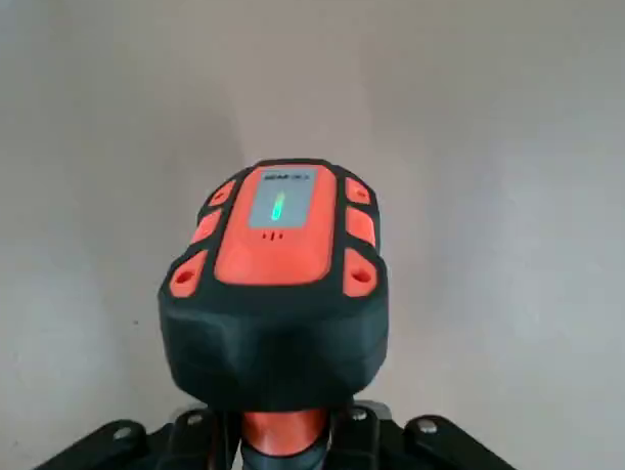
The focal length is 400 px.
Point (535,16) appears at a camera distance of 26.3cm.
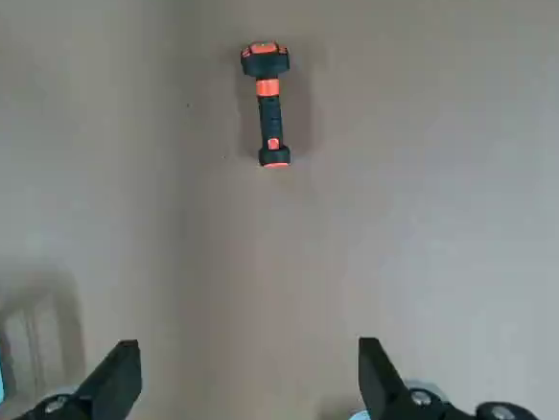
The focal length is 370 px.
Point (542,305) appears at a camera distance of 67.0cm.
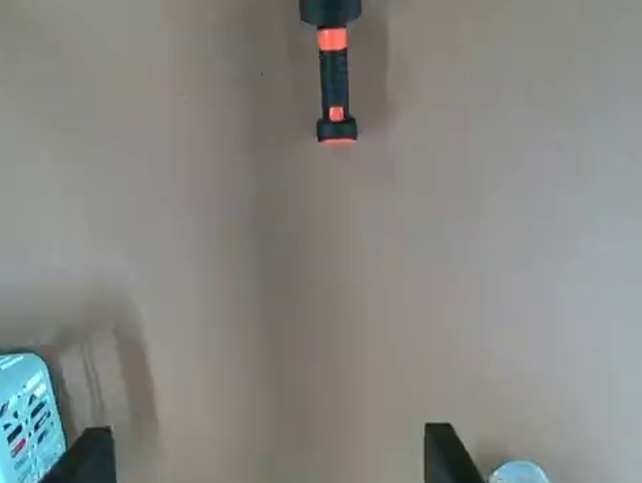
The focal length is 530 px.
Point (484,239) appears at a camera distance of 69.1cm.
